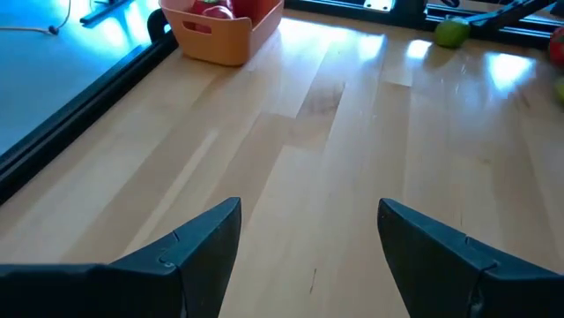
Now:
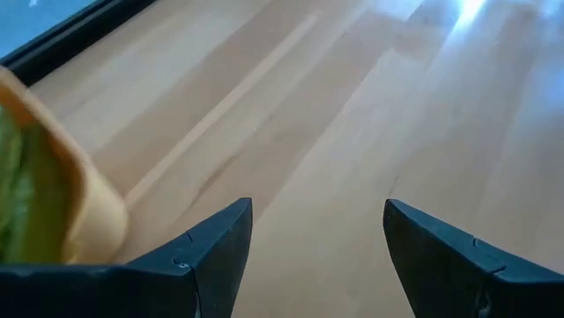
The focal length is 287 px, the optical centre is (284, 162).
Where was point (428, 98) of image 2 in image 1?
[327, 181]
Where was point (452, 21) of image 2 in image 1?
[334, 107]
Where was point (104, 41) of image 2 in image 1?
[4, 209]
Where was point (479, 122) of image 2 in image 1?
[376, 191]
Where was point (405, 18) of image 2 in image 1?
[294, 116]
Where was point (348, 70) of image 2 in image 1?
[251, 174]
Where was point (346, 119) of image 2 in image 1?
[256, 224]
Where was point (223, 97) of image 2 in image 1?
[133, 235]
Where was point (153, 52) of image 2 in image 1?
[59, 206]
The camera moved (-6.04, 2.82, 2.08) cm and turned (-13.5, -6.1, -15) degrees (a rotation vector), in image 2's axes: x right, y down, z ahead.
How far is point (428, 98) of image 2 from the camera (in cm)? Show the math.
In image 1: (327, 181)
Lens distortion: small
With the camera's turn undone = (327, 181) rotated by (13.5, 6.1, 15) degrees = (361, 128)
Disparity in x = 361 - 428 = -67 px
Pixels from centre = 361 - 284 = 77 px
Depth = (focal length * move right - pixels from centre * move ahead) / disparity = (287 * (-6.04) - 77 * 2.08) / (-67) = (-1733.48 - 160.16) / (-67) = -1893.64 / (-67) = 28.3 cm
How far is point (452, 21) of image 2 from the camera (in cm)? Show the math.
In image 1: (334, 107)
Lens distortion: small
With the camera's turn undone = (334, 107) rotated by (13.5, 6.1, 15) degrees = (394, 51)
Disparity in x = 394 - 452 = -58 px
Pixels from centre = 394 - 284 = 110 px
Depth = (focal length * move right - pixels from centre * move ahead) / disparity = (287 * (-6.04) - 110 * 2.08) / (-58) = (-1733.48 - 228.8) / (-58) = -1962.28 / (-58) = 33.8 cm
